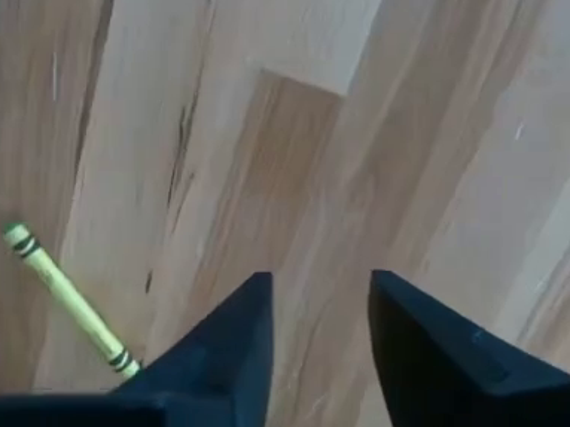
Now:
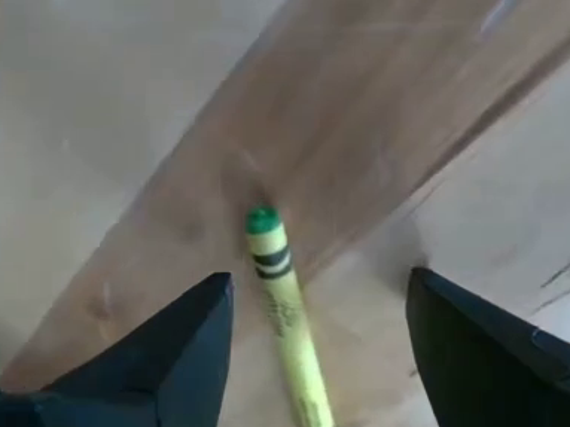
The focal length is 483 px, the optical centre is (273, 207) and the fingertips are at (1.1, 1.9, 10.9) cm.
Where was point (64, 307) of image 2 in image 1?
out of view
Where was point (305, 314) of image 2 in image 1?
[62, 274]
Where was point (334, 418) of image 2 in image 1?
[120, 342]
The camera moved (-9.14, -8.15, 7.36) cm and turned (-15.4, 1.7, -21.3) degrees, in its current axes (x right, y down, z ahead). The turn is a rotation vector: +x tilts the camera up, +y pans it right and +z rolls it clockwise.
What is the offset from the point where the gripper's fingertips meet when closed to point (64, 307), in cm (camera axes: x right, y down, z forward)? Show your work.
In image 1: out of view, so can't triangulate
Estimated depth ≈ 12.9 cm
Right of the camera = (x − centre x) × depth / focal length = (64 − 273) × 12.9 / 483 = -5.6 cm
Down from the camera = (y − centre y) × depth / focal length = (307 − 207) × 12.9 / 483 = 2.7 cm
From the fingertips = (right, down, depth) − fingertips = (-5.6, 2.7, 12.9) − (1.1, 1.9, 10.9) = (-6.7, 0.8, 2.0) cm
If I closed now, would that point be between the fingertips? no
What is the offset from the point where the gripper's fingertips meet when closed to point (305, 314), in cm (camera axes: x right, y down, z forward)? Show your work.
In image 1: (62, 274)
Lens distortion: small
Corrected for the turn = (62, 274) rotated by (15.4, -1.7, 21.3) degrees = (54, 59)
Parallax in y = 59 − 314 = -255 px
Pixels from centre = 59 − 207 = -148 px
Depth = (focal length × move down − pixels from centre × move ahead) / parallax = (483 × (-8.15) − (-148) × 7.36) / (-255) = (-3936.45 − (-1089.28)) / (-255) = -2847.17 / (-255) = 11.2 cm
Right of the camera = (x − centre x) × depth / focal length = (305 − 273) × 11.2 / 483 = 0.7 cm
Down from the camera = (y − centre y) × depth / focal length = (314 − 207) × 11.2 / 483 = 2.5 cm
From the fingertips = (right, down, depth) − fingertips = (0.7, 2.5, 11.2) − (1.1, 1.9, 10.9) = (-0.4, 0.6, 0.3) cm
If I closed now, would that point be between the fingertips? yes
